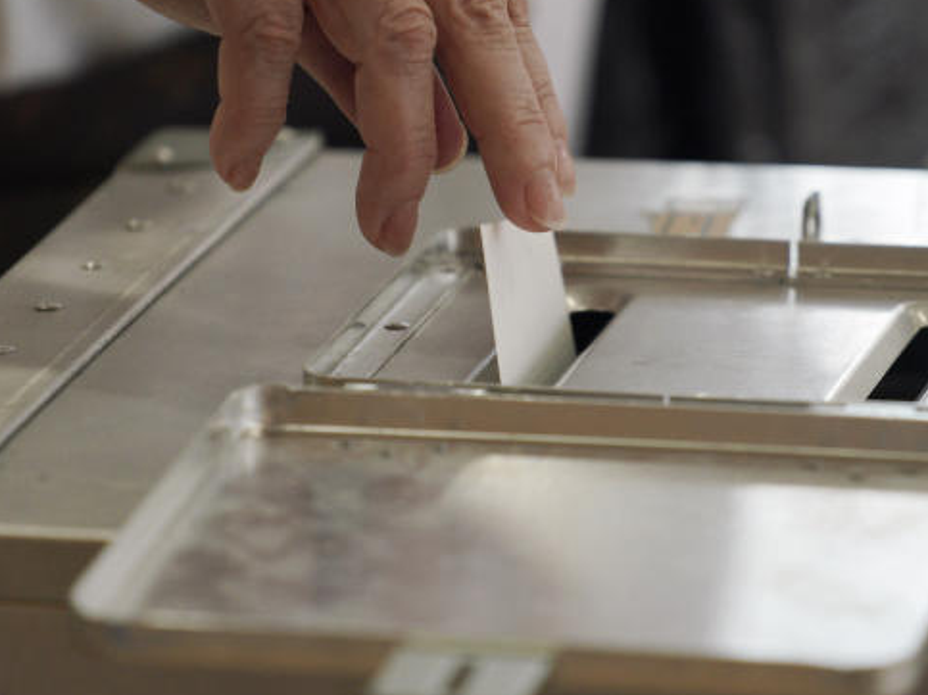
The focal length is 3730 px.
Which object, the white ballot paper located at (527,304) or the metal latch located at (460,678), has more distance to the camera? The white ballot paper
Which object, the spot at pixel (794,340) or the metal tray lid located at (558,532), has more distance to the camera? The spot at pixel (794,340)
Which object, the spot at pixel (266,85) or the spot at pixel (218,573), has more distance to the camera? The spot at pixel (266,85)
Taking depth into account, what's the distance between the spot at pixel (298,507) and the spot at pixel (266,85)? About 136 mm
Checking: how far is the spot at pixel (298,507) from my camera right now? About 803 mm
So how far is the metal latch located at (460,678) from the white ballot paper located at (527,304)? About 209 mm
